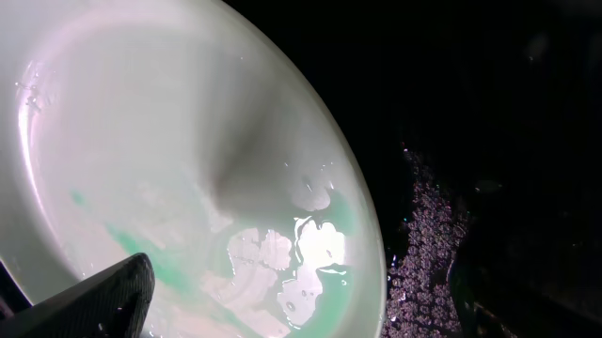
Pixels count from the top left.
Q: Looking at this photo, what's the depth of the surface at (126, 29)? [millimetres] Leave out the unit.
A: 101
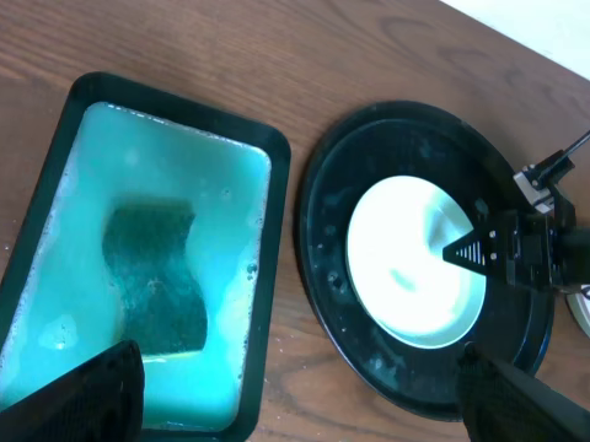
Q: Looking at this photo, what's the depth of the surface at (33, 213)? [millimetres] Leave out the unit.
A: 306
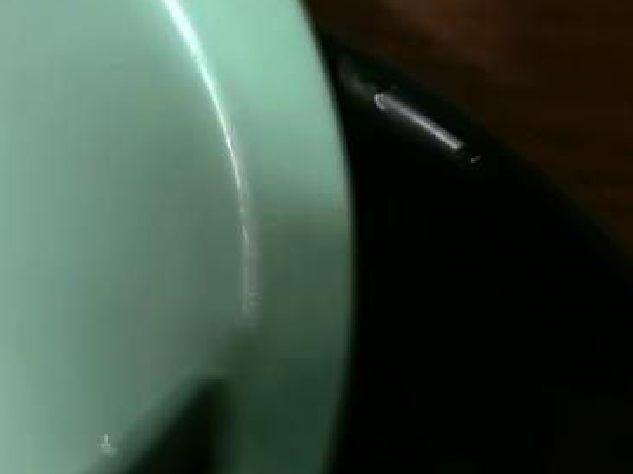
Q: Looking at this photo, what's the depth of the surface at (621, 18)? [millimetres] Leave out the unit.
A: 102
